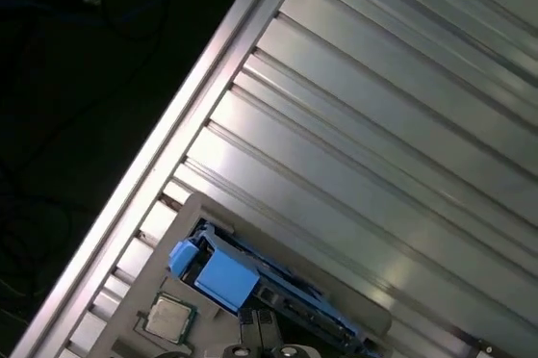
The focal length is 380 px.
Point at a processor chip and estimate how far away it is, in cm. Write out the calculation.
Position in the image: (170, 316)
Edge pixels: (150, 310), (187, 327)
Span in the image = sqrt((187 - 150)^2 + (327 - 310)^2) = 41 px
Physical span: about 3.6 cm
Distance = focal length * physical span / span in the image = 380 * 3.6 / 41 = 33.4 cm
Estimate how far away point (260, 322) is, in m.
0.141
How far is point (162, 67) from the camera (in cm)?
116.1
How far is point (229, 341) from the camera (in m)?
0.338
